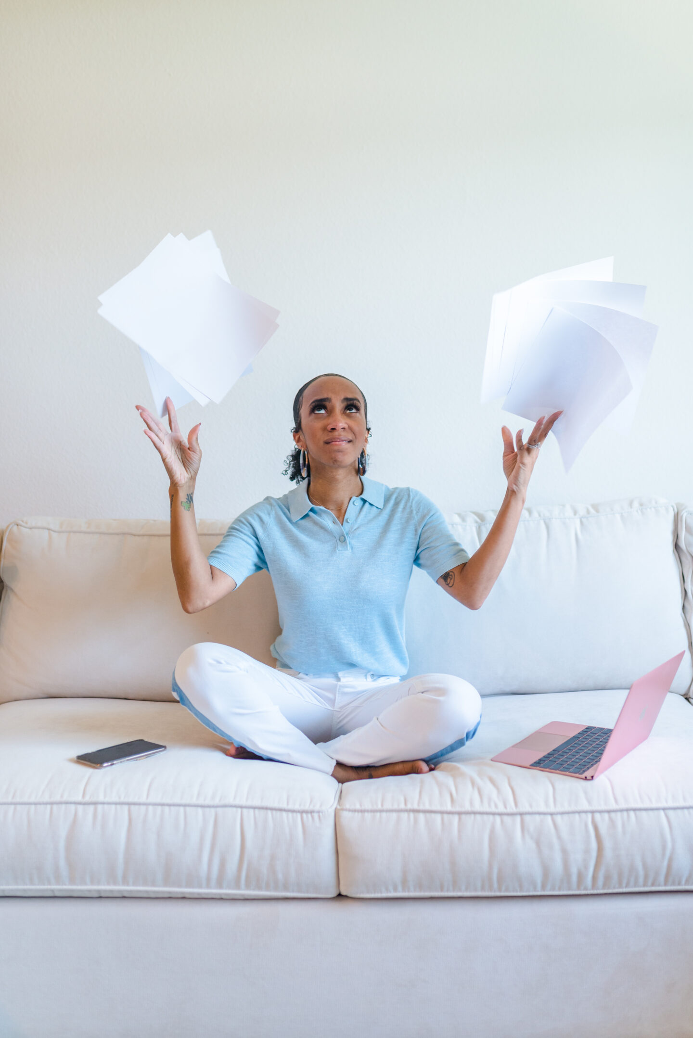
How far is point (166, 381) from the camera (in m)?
1.549
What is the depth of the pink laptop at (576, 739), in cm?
133.7
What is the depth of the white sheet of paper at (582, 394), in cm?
152.0
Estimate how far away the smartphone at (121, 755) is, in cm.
136.8
